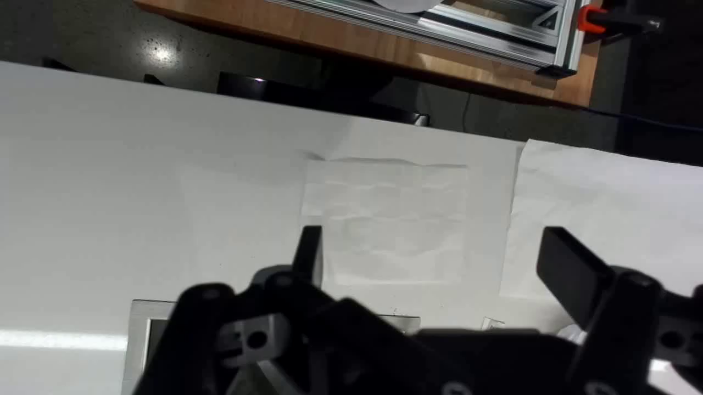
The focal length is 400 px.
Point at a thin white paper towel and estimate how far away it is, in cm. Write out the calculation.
Position in the image: (386, 207)
Endpoints: (304, 221), (464, 227)
Size in the image = √((464 - 304)² + (227 - 221)²) = 160 px
Real size ≈ 17.3 cm
Depth = focal length · real size / size in the image = 400 · 17.3 / 160 = 43.2 cm
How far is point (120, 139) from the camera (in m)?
0.37
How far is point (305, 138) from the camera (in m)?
0.41
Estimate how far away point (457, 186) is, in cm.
43.4
